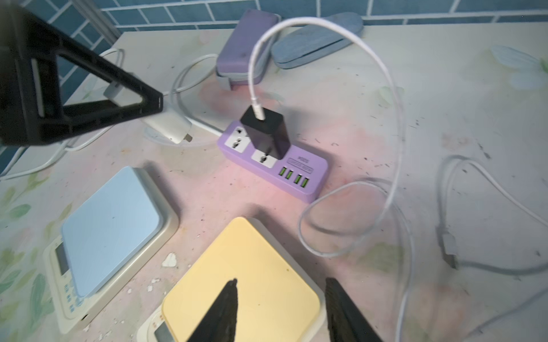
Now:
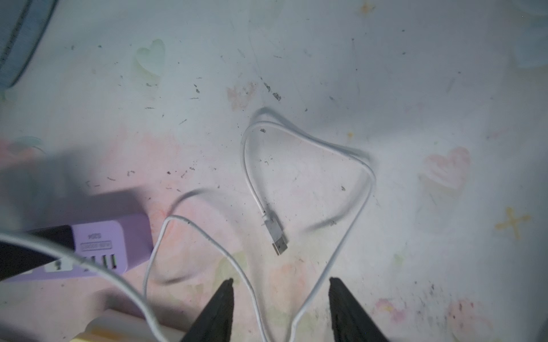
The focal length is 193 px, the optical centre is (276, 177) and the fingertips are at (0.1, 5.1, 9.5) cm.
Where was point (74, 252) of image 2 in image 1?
[280, 159]
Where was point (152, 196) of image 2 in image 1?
[343, 166]
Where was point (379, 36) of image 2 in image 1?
out of view
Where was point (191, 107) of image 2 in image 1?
[407, 131]
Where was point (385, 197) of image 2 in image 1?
out of view
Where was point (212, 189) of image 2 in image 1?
[397, 187]
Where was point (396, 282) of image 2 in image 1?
out of view
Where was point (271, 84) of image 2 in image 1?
[485, 146]
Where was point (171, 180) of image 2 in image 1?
[365, 164]
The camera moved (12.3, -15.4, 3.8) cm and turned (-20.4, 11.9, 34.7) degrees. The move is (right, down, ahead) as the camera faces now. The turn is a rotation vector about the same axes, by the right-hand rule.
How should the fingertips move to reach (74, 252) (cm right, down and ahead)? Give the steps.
Match in image 1: (280, 159)
Lens distortion: small
Without the rotation = (280, 159) rotated by (20.4, -11.9, -34.7) degrees = (205, 101)
Shift in y = 101 − 252 = -151 px
Pixels from centre = 101 − 177 = -76 px
Depth = (focal length × move down − pixels from centre × move ahead) / shift = (193 × (-15.4) − (-76) × 3.8) / (-151) = (-2972.2 − (-288.8)) / (-151) = -2683.4 / (-151) = 17.8 cm
Right of the camera ≈ -18.8 cm
Down from the camera ≈ 6.4 cm
From the fingertips = (right, down, depth) − fingertips = (-18.8, 6.4, 17.8) − (0.1, 5.1, 9.5) = (-18.9, 1.3, 8.3) cm
If I closed now, would that point be between the fingertips? no
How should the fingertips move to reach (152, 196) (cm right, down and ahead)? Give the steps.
Match in image 1: (343, 166)
Lens distortion: small
Without the rotation = (343, 166) rotated by (20.4, -11.9, -34.7) degrees = (267, 70)
Shift in y = 70 − 196 = -126 px
Pixels from centre = 70 − 177 = -107 px
Depth = (focal length × move down − pixels from centre × move ahead) / shift = (193 × (-15.4) − (-107) × 3.8) / (-126) = (-2972.2 − (-406.6)) / (-126) = -2565.6 / (-126) = 20.4 cm
Right of the camera = (x − centre x) × depth / focal length = (152 − 276) × 20.4 / 193 = -13.1 cm
Down from the camera = (y − centre y) × depth / focal length = (196 − 177) × 20.4 / 193 = 2.0 cm
From the fingertips = (right, down, depth) − fingertips = (-13.1, 2.0, 20.4) − (0.1, 5.1, 9.5) = (-13.2, -3.1, 10.9) cm
If I closed now, would that point be between the fingertips? no
